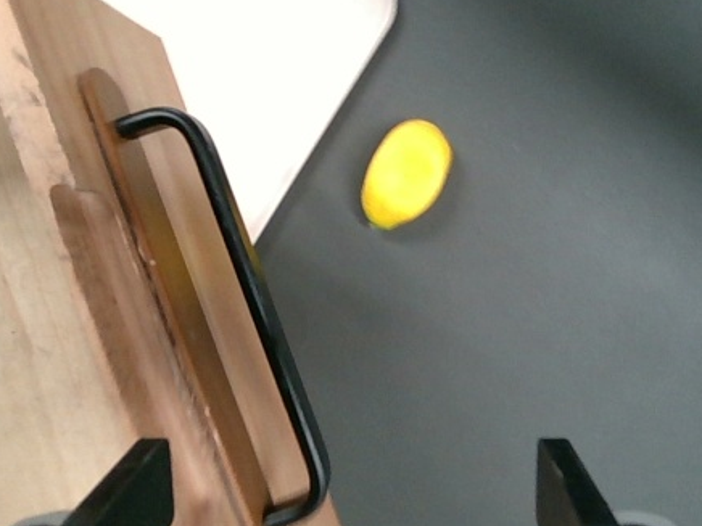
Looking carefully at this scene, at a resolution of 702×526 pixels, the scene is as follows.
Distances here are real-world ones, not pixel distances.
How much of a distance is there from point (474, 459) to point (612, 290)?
17.7 cm

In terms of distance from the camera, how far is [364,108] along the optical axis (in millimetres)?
479

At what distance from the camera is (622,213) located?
0.468 m

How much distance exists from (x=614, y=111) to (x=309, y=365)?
0.313 m

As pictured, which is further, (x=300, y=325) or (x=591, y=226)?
(x=300, y=325)

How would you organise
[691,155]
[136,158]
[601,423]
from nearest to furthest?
1. [136,158]
2. [691,155]
3. [601,423]

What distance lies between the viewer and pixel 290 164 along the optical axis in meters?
0.490

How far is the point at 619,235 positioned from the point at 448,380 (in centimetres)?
17.7

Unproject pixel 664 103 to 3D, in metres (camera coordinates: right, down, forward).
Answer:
(0.238, -0.121, 0.453)

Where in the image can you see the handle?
[243,285]

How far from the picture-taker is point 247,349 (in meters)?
0.244

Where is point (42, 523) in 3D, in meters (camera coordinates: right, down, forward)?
(-0.053, 0.045, 0.110)

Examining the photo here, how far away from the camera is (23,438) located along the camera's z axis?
304mm

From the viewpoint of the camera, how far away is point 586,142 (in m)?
0.463

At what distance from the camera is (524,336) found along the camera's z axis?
490 millimetres

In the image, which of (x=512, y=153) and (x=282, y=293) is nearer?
(x=512, y=153)

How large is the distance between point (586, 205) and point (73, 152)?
39.8cm

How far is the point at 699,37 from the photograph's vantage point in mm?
443
